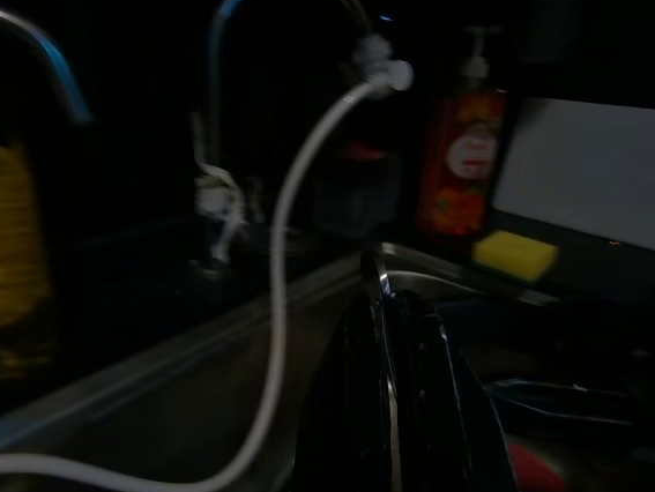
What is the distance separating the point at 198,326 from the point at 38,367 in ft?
0.440

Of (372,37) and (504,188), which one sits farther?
(504,188)

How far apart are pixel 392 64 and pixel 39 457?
0.423 metres

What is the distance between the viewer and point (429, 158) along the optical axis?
625mm

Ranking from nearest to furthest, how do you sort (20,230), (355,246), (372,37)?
1. (20,230)
2. (372,37)
3. (355,246)

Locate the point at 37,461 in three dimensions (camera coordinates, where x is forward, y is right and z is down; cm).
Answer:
(30.7, -18.9, 14.1)

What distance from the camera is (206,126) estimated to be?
0.421 meters

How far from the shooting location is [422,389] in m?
0.072

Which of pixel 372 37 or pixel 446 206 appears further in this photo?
pixel 446 206

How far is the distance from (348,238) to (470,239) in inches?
6.62

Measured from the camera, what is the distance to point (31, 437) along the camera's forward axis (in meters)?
0.332

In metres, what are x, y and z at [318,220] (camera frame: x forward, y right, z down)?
(0.643, -0.012, -0.036)

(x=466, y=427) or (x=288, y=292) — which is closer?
(x=466, y=427)

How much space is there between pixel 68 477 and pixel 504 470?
0.345 meters

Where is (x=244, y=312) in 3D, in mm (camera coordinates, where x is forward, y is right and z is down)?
(472, -83, 66)

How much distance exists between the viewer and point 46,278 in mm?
353

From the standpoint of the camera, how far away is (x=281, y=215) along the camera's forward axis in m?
0.429

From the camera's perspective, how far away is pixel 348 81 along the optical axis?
0.473 meters

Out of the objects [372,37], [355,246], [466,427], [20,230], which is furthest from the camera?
[355,246]

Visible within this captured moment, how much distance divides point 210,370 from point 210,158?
0.659 ft

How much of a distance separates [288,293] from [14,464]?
0.288 m

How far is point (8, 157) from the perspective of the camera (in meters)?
0.308

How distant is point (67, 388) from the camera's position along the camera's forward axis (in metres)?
0.358
